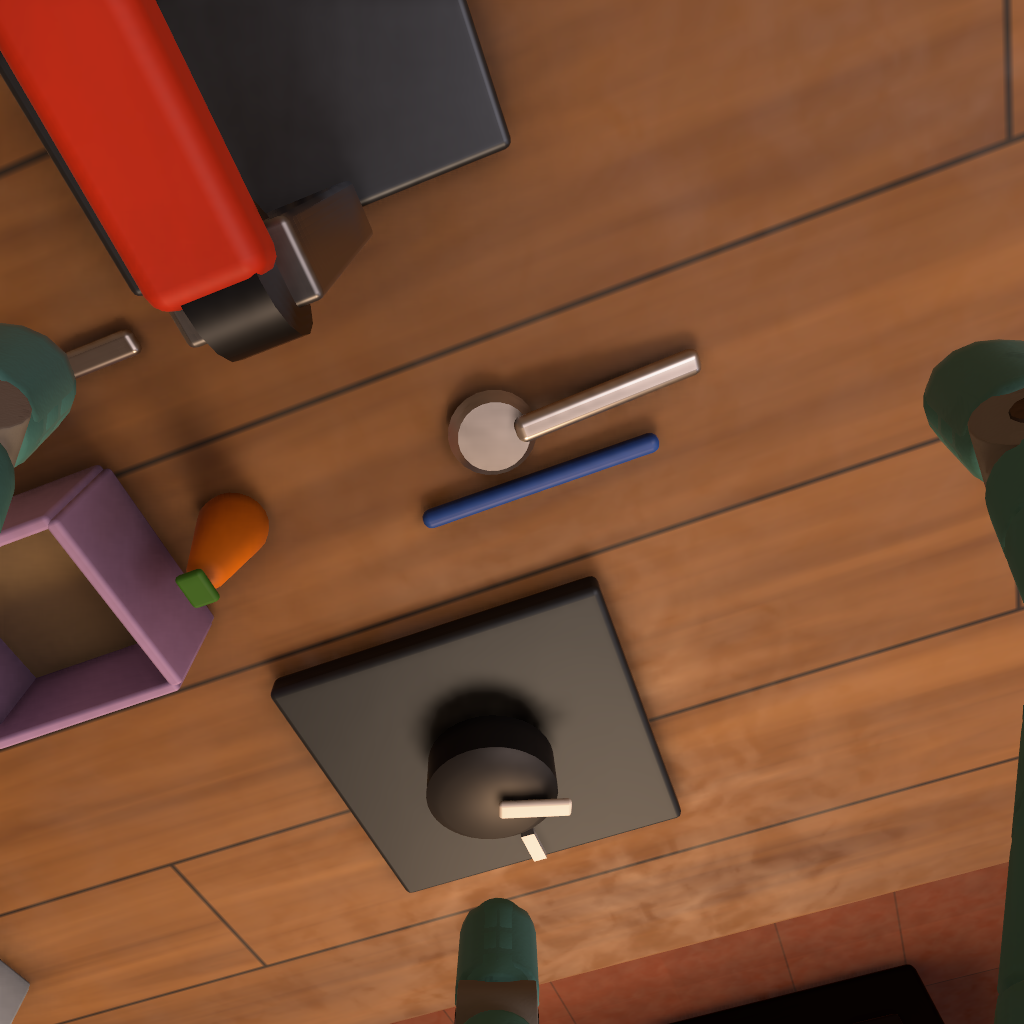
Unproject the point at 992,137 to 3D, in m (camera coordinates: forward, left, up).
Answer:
(0.282, -0.186, 0.145)

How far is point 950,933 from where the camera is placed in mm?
1903

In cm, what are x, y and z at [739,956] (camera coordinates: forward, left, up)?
(190.0, -59.4, -116.0)

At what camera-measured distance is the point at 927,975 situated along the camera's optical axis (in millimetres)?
1992

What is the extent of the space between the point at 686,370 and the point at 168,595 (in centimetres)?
25.4

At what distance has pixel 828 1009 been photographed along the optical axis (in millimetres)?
1921

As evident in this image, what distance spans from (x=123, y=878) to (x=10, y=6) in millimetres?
484

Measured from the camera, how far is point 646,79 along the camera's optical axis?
0.872ft

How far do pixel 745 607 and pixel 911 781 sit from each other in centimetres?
18.7

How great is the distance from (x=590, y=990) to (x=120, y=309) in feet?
7.09

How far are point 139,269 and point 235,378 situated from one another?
167 mm

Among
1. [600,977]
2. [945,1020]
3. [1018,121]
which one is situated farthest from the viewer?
[945,1020]

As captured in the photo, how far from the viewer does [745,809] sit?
0.46m

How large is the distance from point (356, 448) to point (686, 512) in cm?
16.0

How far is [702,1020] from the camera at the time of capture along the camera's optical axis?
200.0cm

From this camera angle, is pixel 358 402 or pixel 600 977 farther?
pixel 600 977

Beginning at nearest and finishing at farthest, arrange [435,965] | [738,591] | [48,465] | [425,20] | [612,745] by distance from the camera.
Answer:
[425,20], [48,465], [738,591], [612,745], [435,965]

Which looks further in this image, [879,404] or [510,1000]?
[879,404]

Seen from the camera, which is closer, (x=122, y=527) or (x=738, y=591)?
(x=122, y=527)

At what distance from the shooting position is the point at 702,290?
0.30 meters

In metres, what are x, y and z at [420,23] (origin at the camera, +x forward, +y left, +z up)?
(0.234, 0.029, 0.157)

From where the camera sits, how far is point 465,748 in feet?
1.22

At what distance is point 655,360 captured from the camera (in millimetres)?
316
